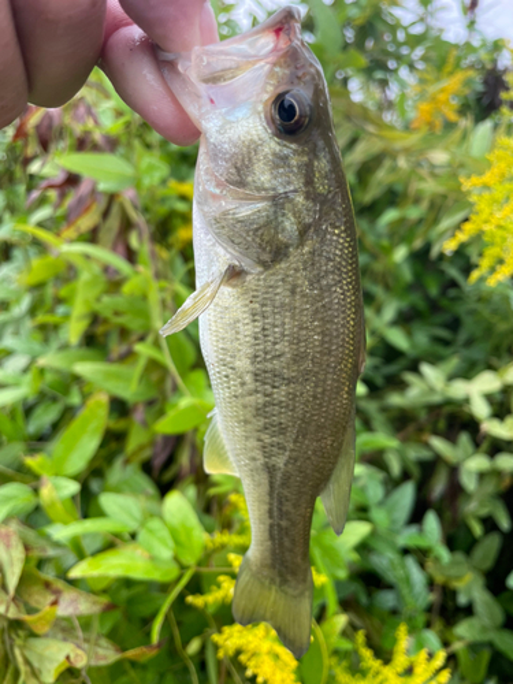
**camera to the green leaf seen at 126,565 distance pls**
41.3 centimeters.

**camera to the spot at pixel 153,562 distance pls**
42.5 centimeters.

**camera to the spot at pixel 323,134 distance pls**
36.3 centimeters.

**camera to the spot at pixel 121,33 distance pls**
37.3 centimeters.

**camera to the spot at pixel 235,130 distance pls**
36.5 centimeters.

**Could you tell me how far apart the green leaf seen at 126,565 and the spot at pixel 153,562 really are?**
1.9 centimeters.

